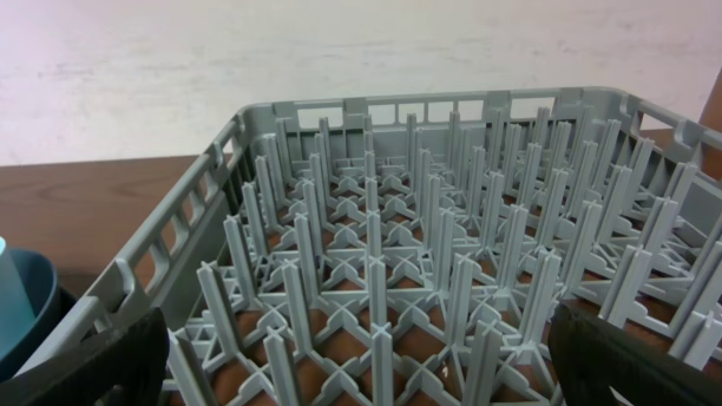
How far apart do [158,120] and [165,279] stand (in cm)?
39.3

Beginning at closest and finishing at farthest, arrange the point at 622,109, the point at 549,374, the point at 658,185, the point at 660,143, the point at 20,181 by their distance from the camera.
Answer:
1. the point at 549,374
2. the point at 658,185
3. the point at 622,109
4. the point at 660,143
5. the point at 20,181

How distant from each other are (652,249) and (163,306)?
0.411m

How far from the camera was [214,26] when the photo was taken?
20.54 inches

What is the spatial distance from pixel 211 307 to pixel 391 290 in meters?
0.142

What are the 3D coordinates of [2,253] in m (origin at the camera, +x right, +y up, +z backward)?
(-0.254, -0.036, -0.266)

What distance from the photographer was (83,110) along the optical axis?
57.4 centimetres

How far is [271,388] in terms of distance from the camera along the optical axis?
9.78 inches

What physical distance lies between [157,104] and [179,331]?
414mm

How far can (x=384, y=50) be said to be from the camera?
542 millimetres

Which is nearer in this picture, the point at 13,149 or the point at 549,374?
the point at 549,374

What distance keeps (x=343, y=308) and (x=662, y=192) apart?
0.370m

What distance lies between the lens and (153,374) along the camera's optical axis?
0.295ft

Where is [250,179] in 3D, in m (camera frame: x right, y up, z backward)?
(-0.134, 0.028, -0.464)

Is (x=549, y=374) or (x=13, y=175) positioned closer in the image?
(x=549, y=374)

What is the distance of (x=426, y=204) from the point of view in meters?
0.388

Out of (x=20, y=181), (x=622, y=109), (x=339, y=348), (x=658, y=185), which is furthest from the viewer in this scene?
(x=20, y=181)

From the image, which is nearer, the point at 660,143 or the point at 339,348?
the point at 339,348

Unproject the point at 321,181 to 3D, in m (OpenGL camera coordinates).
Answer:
(-0.046, 0.025, -0.441)

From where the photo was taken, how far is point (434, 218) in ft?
1.116

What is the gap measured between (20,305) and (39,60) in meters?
0.429

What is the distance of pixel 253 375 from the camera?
25.2 cm

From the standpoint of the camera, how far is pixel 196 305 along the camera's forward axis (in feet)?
1.025
